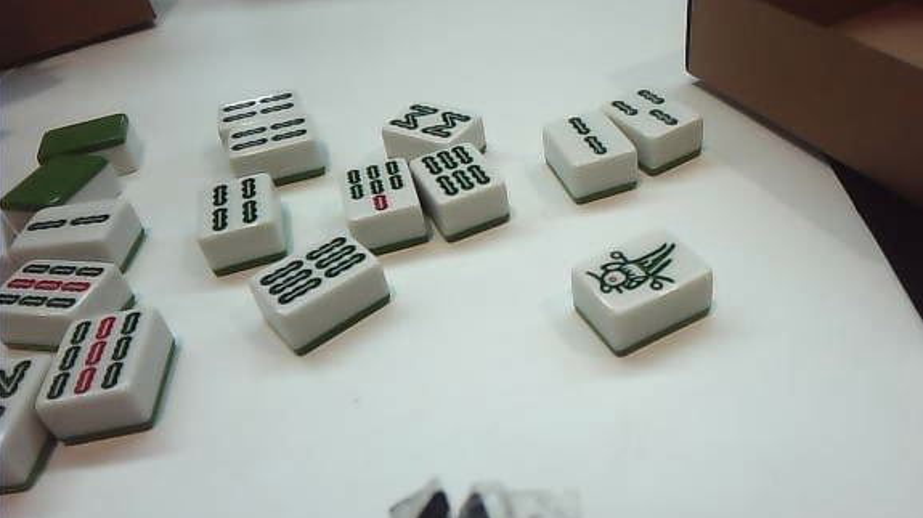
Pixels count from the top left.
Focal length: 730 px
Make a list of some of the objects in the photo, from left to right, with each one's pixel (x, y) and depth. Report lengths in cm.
- white mahjong tile: [87, 177], 36.8 cm
- white mahjong tile: [108, 376], 25.5 cm
- white mahjong tile: [113, 231], 33.0 cm
- white mahjong tile: [241, 222], 31.9 cm
- white mahjong tile: [246, 113], 40.2 cm
- white mahjong tile: [286, 148], 37.1 cm
- white mahjong tile: [310, 297], 27.5 cm
- white mahjong tile: [382, 209], 31.6 cm
- white mahjong tile: [419, 129], 36.7 cm
- white mahjong tile: [463, 196], 31.9 cm
- white mahjong tile: [589, 156], 33.3 cm
- white mahjong tile: [636, 292], 26.0 cm
- white mahjong tile: [665, 133], 34.3 cm

